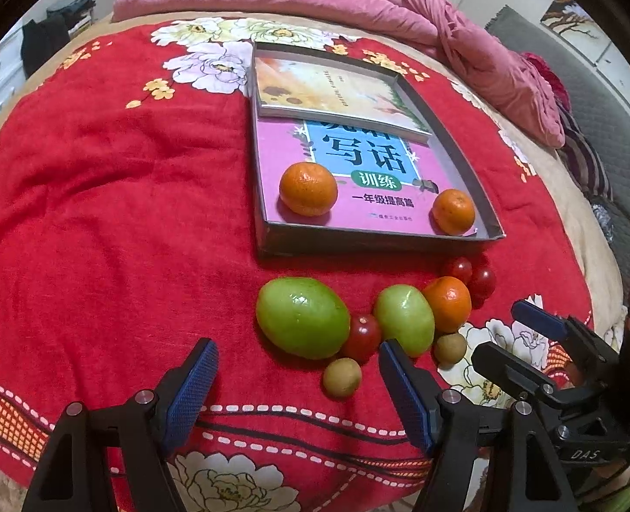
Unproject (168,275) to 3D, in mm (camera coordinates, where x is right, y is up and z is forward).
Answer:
(-86, -10, 140)

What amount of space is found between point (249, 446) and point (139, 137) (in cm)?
24.9

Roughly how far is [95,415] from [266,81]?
1.035 feet

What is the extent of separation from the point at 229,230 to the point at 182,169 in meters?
0.072

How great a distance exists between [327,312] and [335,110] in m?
0.210

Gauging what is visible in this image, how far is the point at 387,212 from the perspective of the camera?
0.214 metres

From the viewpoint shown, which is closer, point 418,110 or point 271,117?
point 271,117

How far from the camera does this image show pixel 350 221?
7.78 inches

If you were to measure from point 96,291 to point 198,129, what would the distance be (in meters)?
0.155

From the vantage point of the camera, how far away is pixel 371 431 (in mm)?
141

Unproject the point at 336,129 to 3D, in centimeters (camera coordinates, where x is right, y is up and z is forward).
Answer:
(2.3, 12.8, 24.7)

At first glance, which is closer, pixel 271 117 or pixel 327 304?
pixel 327 304

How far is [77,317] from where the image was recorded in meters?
0.112

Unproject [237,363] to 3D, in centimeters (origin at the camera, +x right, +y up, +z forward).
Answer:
(-4.3, -6.0, 13.6)

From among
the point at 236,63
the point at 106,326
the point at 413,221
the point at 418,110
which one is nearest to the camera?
the point at 106,326

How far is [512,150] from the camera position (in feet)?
1.262

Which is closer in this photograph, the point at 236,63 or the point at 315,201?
the point at 315,201

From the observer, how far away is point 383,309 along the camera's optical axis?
0.162m

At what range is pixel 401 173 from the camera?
0.246 metres

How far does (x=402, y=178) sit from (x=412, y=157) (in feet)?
0.162

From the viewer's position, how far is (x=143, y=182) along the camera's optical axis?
174mm

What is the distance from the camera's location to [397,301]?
160 mm

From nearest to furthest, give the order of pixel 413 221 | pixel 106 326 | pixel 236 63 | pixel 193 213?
pixel 106 326
pixel 193 213
pixel 413 221
pixel 236 63
